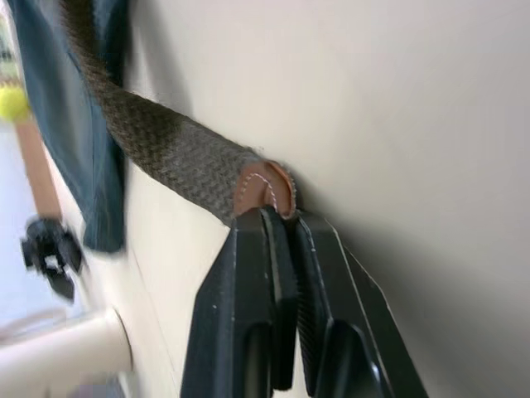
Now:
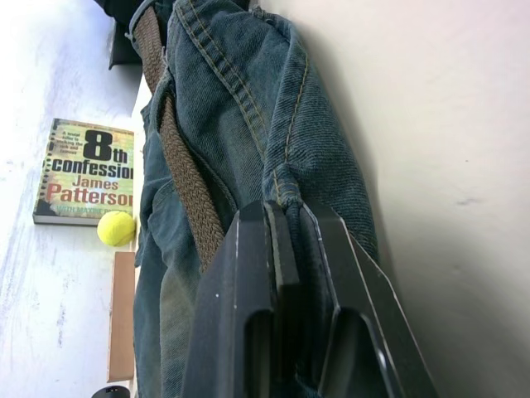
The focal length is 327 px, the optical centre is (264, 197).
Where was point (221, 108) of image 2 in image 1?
out of view
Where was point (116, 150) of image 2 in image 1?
out of view
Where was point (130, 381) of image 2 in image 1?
[61, 220]
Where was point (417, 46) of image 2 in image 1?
out of view
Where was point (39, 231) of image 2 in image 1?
out of view
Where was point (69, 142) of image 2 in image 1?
out of view
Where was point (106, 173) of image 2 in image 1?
out of view
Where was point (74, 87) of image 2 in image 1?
out of view
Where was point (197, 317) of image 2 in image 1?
on the gripper
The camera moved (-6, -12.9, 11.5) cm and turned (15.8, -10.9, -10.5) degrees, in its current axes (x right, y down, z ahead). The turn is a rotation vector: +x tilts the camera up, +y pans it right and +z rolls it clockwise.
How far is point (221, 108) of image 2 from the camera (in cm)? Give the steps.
In image 1: out of view, so can't triangulate
Estimated depth ~ 16.8 cm
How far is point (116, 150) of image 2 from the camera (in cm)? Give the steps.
In image 1: out of view, so can't triangulate
Estimated depth ~ 70.8 cm
